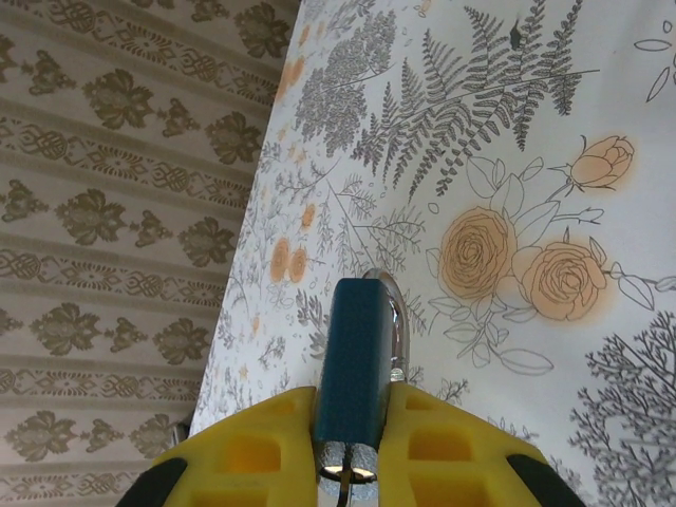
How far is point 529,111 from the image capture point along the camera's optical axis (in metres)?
0.16

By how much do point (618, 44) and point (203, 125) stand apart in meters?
0.48

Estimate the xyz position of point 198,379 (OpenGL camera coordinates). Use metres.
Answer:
(-0.203, -0.180, -0.584)

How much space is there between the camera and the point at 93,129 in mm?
469

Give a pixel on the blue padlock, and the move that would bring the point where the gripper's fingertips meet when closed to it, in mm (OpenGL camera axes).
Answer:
(358, 354), offset (2, 17, 18)

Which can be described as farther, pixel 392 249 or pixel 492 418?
pixel 392 249

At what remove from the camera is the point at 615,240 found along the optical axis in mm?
125

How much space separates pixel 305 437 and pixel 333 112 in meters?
0.29

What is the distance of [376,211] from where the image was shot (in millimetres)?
243

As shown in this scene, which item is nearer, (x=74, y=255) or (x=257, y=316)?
(x=257, y=316)

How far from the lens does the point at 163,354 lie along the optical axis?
0.56 m

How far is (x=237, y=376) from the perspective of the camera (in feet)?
1.29

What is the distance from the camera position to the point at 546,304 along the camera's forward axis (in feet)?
0.46

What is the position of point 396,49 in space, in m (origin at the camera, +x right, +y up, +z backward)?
(0.035, 0.129, -0.259)

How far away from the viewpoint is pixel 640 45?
130 mm

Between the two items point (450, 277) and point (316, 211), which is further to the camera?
point (316, 211)

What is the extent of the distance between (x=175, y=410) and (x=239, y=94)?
441 mm

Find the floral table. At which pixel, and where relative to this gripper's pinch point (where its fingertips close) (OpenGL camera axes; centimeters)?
(548,157), offset (7.5, 7.0, -5.7)

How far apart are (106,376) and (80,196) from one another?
0.23m
